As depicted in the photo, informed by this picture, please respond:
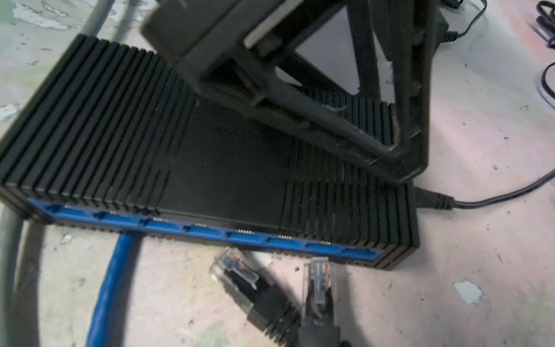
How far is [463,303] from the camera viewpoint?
11.1 cm

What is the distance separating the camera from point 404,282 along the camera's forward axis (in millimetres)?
115

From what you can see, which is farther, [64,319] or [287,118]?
[64,319]

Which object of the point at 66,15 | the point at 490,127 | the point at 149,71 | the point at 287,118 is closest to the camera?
the point at 287,118

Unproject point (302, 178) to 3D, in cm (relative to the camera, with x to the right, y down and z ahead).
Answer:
(1.1, 0.2, 11.1)

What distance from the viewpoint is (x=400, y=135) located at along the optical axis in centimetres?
9.3

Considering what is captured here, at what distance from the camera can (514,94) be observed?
0.596 ft

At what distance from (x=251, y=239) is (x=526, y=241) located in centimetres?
13.5

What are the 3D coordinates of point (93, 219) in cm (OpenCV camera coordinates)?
(-6.6, 1.6, 11.3)

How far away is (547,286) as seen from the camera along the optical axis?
0.115 meters

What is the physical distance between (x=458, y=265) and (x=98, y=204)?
14.5 cm

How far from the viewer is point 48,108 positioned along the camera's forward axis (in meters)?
0.117

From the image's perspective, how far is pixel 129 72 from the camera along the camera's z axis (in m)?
0.129

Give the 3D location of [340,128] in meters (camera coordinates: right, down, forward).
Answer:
(0.020, -0.013, 0.088)

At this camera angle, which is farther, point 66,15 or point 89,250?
point 66,15

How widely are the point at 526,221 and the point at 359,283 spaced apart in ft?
0.324

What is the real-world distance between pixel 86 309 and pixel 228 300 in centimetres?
4.9

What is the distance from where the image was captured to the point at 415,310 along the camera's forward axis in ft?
0.359

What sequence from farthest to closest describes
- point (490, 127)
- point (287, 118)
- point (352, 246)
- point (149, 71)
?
1. point (490, 127)
2. point (149, 71)
3. point (352, 246)
4. point (287, 118)

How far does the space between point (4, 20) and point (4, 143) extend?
0.116 m

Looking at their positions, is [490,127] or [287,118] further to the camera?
[490,127]

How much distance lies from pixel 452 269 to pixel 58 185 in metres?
0.154

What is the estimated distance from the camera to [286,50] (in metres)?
0.074
